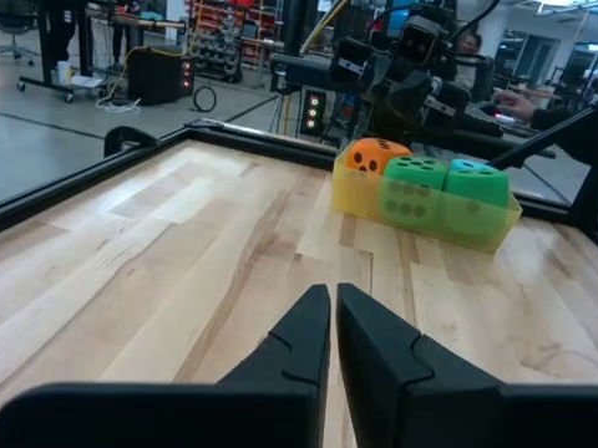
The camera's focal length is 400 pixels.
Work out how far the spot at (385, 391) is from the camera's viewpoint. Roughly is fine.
3 inches
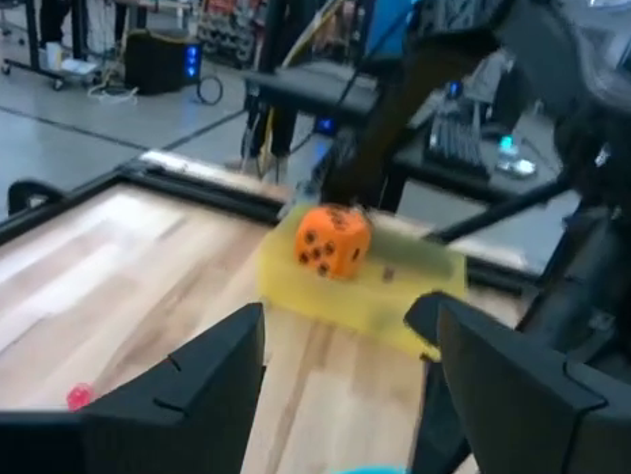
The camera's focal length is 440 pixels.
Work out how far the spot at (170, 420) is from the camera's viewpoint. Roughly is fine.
2 inches
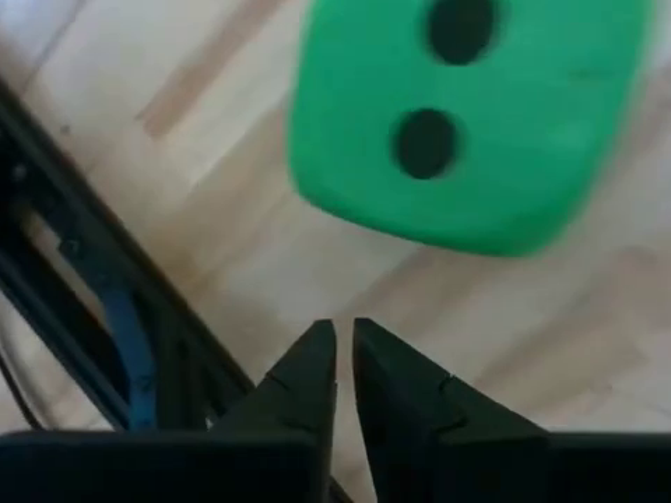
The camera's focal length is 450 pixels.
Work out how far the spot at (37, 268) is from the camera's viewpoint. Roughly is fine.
10 inches
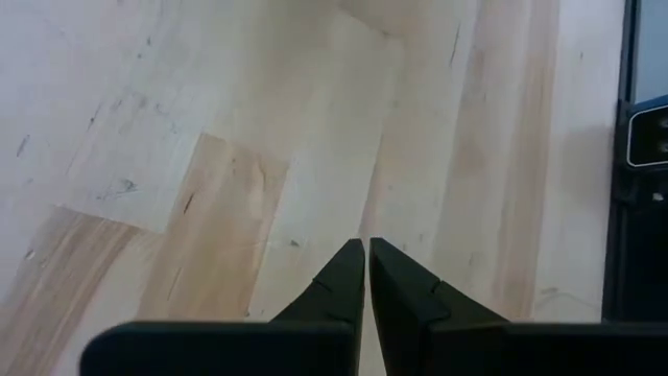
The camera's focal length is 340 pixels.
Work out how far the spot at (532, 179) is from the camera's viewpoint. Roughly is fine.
9 inches
